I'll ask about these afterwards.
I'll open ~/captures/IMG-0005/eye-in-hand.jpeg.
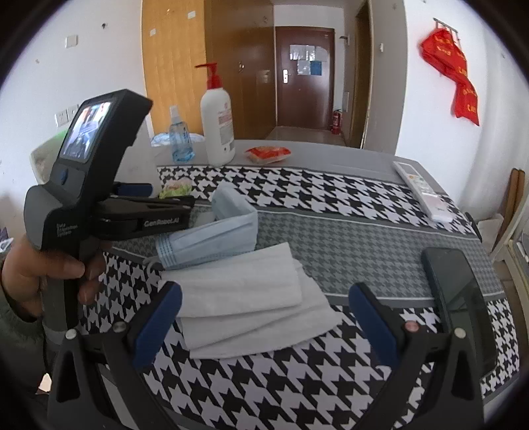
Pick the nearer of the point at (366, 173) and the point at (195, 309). I'd say the point at (195, 309).
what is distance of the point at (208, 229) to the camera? It's roughly 15.6cm from the lens.
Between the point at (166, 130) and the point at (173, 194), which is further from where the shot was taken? The point at (166, 130), by depth.
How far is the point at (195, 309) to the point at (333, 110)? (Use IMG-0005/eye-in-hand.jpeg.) Close to 385.3cm.
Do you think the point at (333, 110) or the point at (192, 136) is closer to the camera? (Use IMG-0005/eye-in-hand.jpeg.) It's the point at (192, 136).
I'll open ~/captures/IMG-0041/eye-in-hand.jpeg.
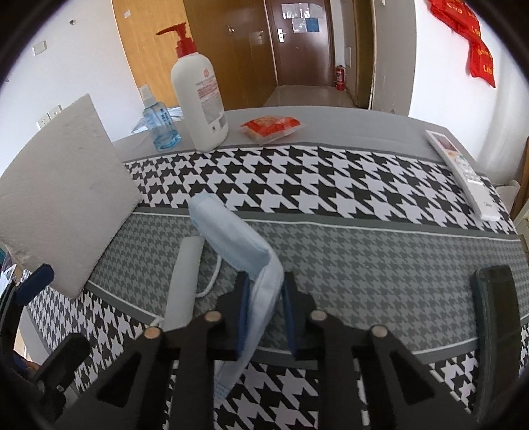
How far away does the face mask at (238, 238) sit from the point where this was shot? Roughly 12.5cm from the viewpoint.
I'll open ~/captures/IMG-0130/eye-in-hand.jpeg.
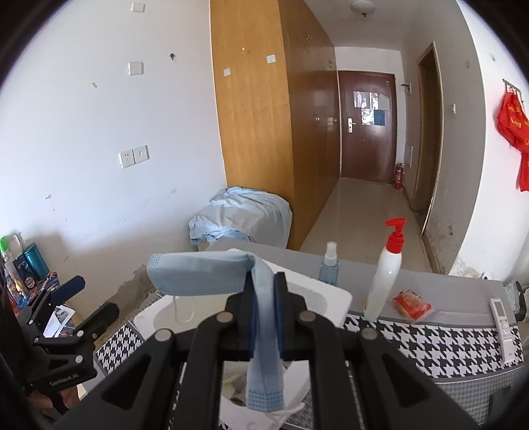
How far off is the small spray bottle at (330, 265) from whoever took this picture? 34.5cm or so.
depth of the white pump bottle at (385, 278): I'd say 26.9cm.
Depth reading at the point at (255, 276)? Close to 10.4cm.
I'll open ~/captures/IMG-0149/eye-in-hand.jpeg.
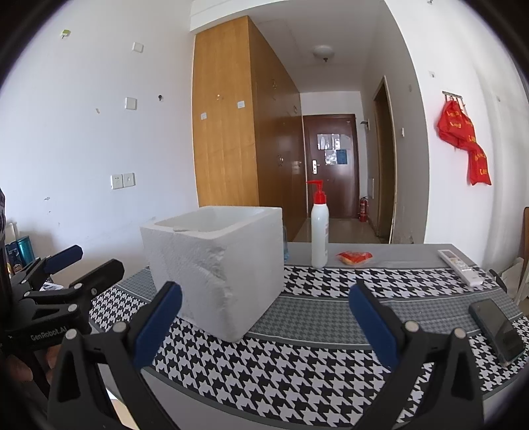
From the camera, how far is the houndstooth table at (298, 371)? 19.7cm.
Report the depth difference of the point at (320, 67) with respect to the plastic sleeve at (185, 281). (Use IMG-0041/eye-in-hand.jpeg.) Looks like 242.4cm.
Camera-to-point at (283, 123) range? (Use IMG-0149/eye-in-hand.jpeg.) 221.0cm from the camera.
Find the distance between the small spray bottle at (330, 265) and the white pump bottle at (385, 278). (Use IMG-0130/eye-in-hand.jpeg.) Approximately 10.5cm.
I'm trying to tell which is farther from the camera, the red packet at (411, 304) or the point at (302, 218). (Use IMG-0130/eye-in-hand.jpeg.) the point at (302, 218)
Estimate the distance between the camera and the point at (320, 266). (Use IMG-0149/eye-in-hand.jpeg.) I'd say 45.1cm.
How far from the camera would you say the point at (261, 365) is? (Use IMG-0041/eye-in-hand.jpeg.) It's about 10.8cm away.
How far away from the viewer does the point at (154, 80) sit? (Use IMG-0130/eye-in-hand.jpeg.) Close to 82.7cm.
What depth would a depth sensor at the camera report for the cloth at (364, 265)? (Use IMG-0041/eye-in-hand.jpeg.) Estimated at 14.0cm.
